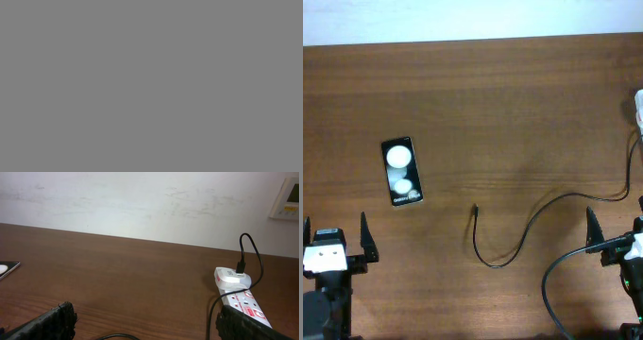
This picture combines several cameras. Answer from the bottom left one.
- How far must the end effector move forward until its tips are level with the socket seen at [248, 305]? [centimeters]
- Around 16.5 cm forward.
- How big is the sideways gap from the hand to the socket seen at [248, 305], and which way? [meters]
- It's 0.201 m right.
